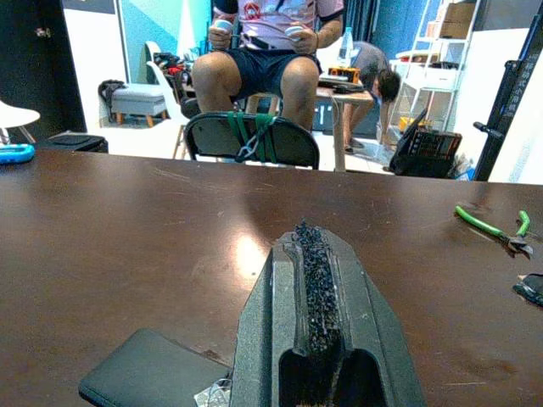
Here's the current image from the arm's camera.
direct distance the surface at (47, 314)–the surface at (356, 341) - 0.342 metres
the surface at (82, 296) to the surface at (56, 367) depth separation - 0.072 metres
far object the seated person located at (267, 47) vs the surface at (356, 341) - The seated person located at (267, 47)
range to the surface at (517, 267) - 0.407 metres
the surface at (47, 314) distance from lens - 0.317 metres
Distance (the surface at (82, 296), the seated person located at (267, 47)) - 1.175 metres
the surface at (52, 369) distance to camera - 0.266 metres
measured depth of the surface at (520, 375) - 0.277 metres
